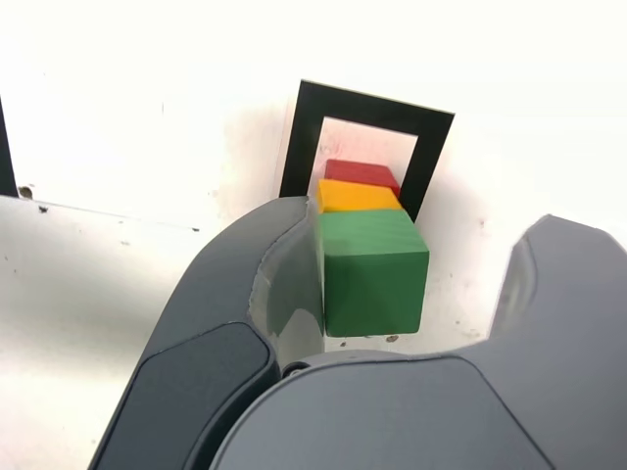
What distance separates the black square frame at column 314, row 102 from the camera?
22.9 cm
